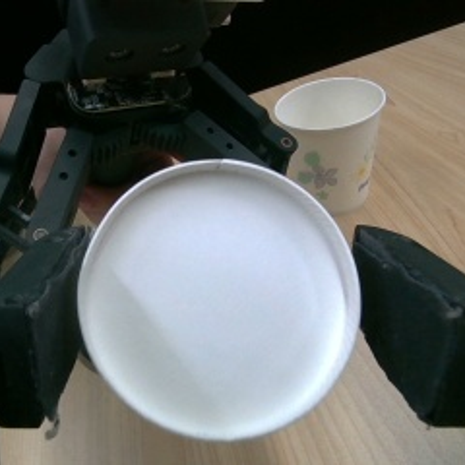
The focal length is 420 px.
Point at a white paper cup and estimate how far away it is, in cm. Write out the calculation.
Pixel: (217, 287)
Edge pixels: (120, 201), (320, 401)
Span in the image = √((320 − 120)² + (401 − 201)²) = 283 px
Physical span ≈ 5.5 cm
Depth = focal length × physical span ÷ span in the image = 420 × 5.5 ÷ 283 = 8.2 cm
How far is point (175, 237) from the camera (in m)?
0.09
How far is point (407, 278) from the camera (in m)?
0.07
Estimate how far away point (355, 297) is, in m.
0.08
